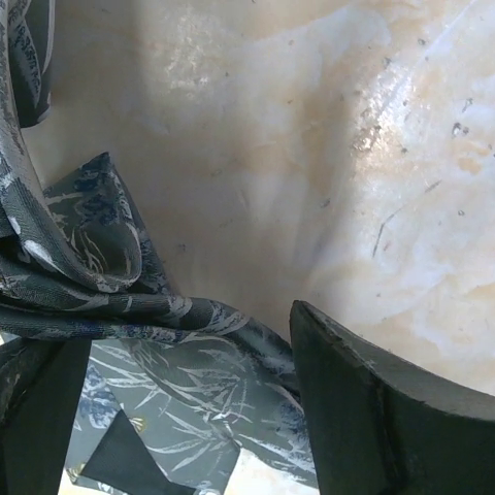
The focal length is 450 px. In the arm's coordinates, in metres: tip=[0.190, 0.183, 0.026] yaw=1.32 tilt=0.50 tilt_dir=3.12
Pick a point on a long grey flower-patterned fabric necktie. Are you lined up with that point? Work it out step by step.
Long grey flower-patterned fabric necktie: at (21, 257)
Spot straight below the gripper: (190, 311)
Error right in the image ≈ -0.027 m
Error up in the image ≈ 0.038 m
Image right, in the arm's axes = (cos(yaw), sin(yaw)) = (cos(1.32), sin(1.32)) = (0.248, 0.969)
Image up, in the arm's axes = (-sin(yaw), cos(yaw)) = (-0.969, 0.248)
Move = error right × image right + error up × image up = -0.027 × (0.248, 0.969) + 0.038 × (-0.969, 0.248) = (-0.044, -0.017) m
New position = tip + move = (0.190, 0.183) + (-0.044, -0.017) = (0.146, 0.166) m
Length of the move = √((-0.044)² + (-0.017)²) = 0.047 m
Lined up (within 0.02 m)? 0.047 ≥ 0.02, so no
